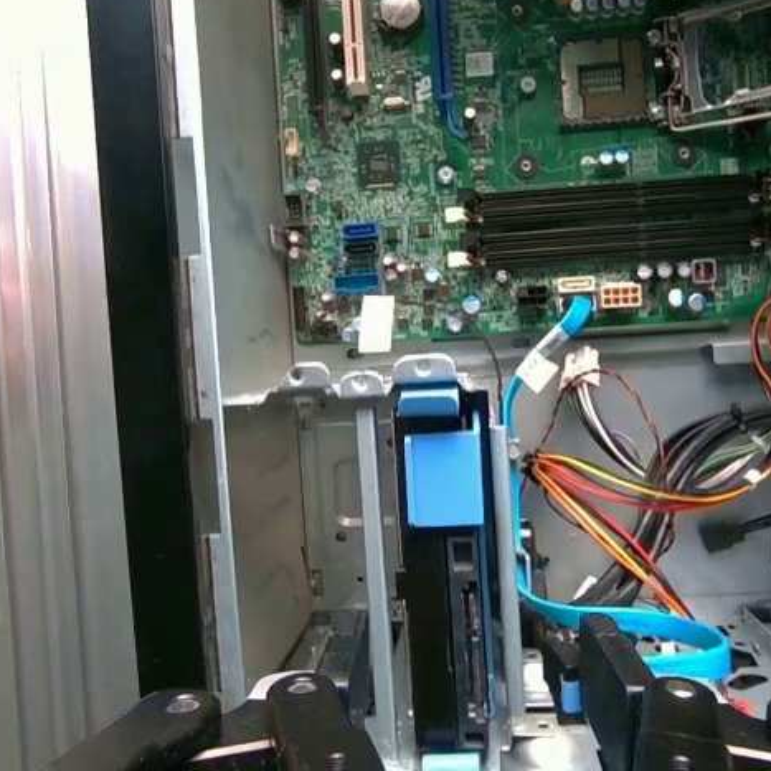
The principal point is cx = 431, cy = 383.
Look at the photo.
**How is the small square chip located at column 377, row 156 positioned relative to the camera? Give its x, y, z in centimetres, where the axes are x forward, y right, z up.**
32.3, -2.7, 11.3

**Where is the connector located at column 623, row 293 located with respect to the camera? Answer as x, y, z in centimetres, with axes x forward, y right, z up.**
31.0, 9.1, 4.3

